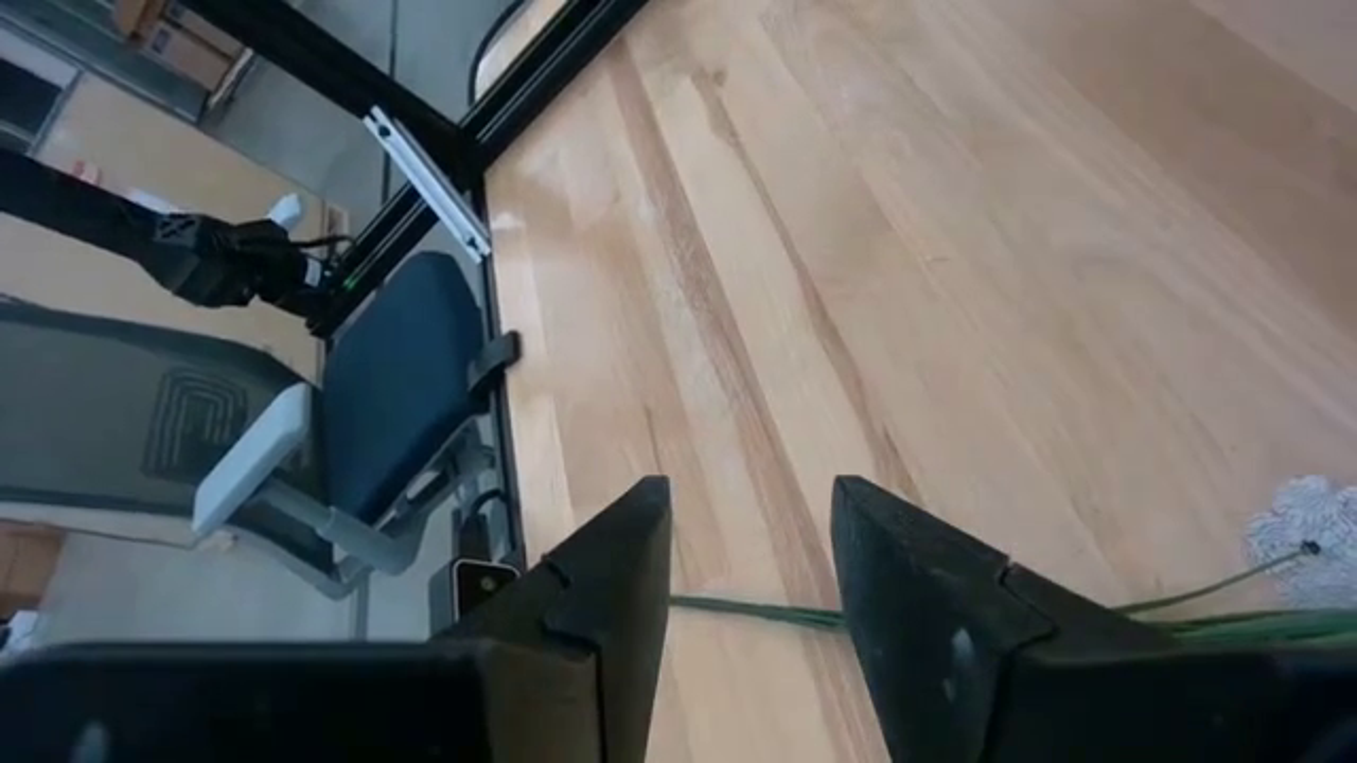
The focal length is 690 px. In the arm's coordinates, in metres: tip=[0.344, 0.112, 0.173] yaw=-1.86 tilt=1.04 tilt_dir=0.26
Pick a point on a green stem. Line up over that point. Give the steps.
Green stem: pixel (749, 611)
Going straight down, the gripper lands at: (1059, 620)
Gap right in the picture ≈ -0.121 m
Gap up in the picture ≈ 0.014 m
Picture right, in the arm's axes = (cos(yaw), sin(yaw)) = (cos(-1.86), sin(-1.86)) = (-0.285, -0.958)
Picture up, in the arm's axes = (-sin(yaw), cos(yaw)) = (0.958, -0.285)
Move = gap right × picture right + gap up × picture up = -0.121 × (-0.285, -0.958) + 0.014 × (0.958, -0.285) = (0.048, 0.112) m
Goal = tip + move = (0.344, 0.112) + (0.048, 0.112) = (0.392, 0.224) m
Distance to move = √(0.048² + 0.112²) = 0.122 m
Already lined up (within 0.02 m)? 0.122 ≥ 0.02, so no
